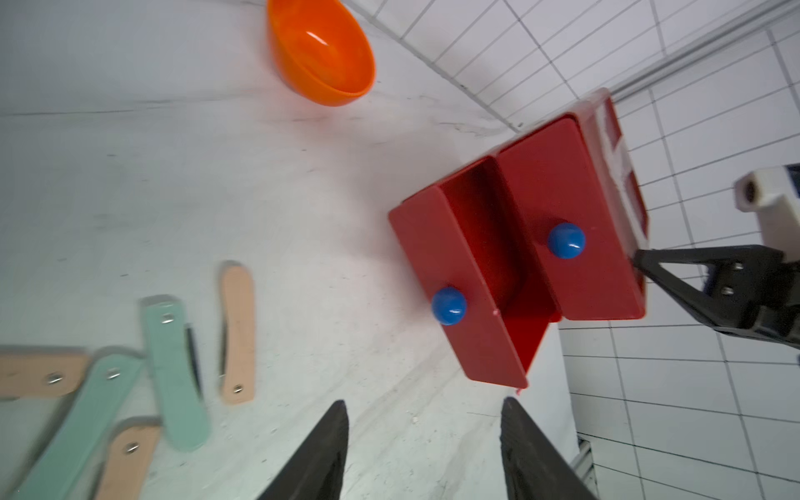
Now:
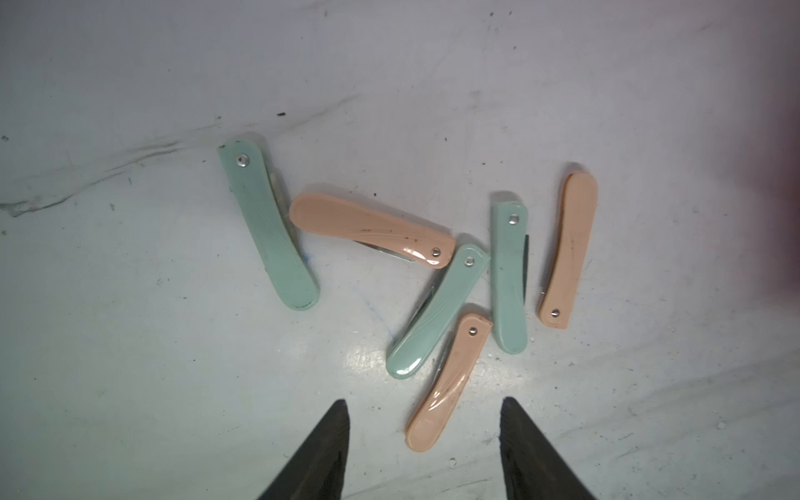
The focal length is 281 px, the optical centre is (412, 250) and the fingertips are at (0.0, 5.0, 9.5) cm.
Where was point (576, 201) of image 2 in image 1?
[233, 290]
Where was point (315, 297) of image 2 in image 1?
out of view
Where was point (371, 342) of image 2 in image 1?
out of view
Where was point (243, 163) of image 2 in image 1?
out of view
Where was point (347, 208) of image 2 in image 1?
out of view
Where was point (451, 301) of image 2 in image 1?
[87, 427]
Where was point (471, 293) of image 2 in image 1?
[125, 406]
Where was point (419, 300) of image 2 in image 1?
[37, 443]
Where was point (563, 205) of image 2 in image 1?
[223, 295]
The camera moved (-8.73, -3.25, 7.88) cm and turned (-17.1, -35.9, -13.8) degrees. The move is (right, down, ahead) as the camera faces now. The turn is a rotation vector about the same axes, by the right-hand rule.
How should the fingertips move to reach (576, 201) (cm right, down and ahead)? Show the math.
In image 1: (233, 290)
Lens distortion: small
Without the rotation = (233, 290) rotated by (17.1, 35.9, 13.8) degrees = (433, 186)
Parallax in x = 433 - 576 = -143 px
Pixels from centre = 433 - 412 = 21 px
Depth = (focal length * move right - pixels from centre * move ahead) / parallax = (281 * (-8.73) - 21 * 7.88) / (-143) = (-2453.13 - 165.48) / (-143) = -2618.61 / (-143) = 18.3 cm
Right of the camera ~ 10.7 cm
Down from the camera ~ -3.0 cm
From the fingertips = (right, down, depth) - fingertips = (10.7, -3.0, 18.3) - (0.0, 5.0, 9.5) = (10.7, -8.0, 8.8) cm
Is that point where the fingertips would close? no
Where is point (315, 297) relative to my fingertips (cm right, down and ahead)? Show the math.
In image 1: out of view, so can't triangulate
Depth by eye ~ 17.2 cm
Right of the camera ~ -6.0 cm
Down from the camera ~ 2.7 cm
From the fingertips = (right, down, depth) - fingertips = (-6.0, 2.7, 17.2) - (0.0, 5.0, 9.5) = (-6.0, -2.3, 7.7) cm
Is that point where the fingertips would close? no
